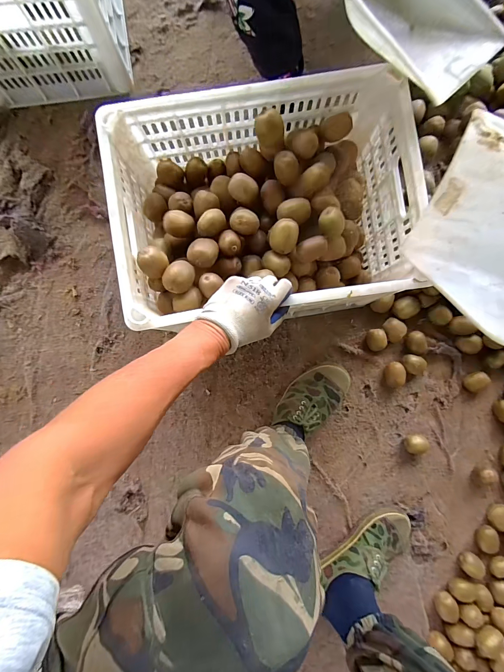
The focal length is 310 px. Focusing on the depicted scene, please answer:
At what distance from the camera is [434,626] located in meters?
0.705

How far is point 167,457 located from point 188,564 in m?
0.535

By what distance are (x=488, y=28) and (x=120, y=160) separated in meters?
0.584

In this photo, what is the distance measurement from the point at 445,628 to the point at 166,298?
0.952 m

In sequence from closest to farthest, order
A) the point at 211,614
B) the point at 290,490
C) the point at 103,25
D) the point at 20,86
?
1. the point at 211,614
2. the point at 290,490
3. the point at 103,25
4. the point at 20,86

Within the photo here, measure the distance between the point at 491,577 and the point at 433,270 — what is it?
0.759 meters

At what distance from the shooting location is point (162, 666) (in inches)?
8.05

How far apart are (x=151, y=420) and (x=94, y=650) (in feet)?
0.583

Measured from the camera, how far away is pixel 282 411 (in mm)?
658

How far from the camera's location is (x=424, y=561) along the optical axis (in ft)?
2.329

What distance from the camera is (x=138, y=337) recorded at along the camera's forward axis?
2.363 feet

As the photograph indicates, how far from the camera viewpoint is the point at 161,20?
0.726 meters

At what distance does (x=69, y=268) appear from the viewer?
718 mm

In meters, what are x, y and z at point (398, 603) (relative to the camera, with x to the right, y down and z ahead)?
(0.340, 0.621, 0.717)

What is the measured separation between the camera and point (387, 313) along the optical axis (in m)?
0.710

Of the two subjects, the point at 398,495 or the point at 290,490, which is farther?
the point at 398,495

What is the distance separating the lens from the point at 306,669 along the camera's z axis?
27.56 inches

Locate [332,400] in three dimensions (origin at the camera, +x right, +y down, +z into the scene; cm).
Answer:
(17.4, 14.1, 66.9)

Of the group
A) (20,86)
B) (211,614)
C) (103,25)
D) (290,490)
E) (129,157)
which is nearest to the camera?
(211,614)

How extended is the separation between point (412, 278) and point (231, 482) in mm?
388

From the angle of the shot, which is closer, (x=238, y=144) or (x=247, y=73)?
(x=238, y=144)

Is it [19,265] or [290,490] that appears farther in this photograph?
[19,265]

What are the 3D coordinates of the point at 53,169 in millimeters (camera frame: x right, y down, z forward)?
(-459, -385, 713)
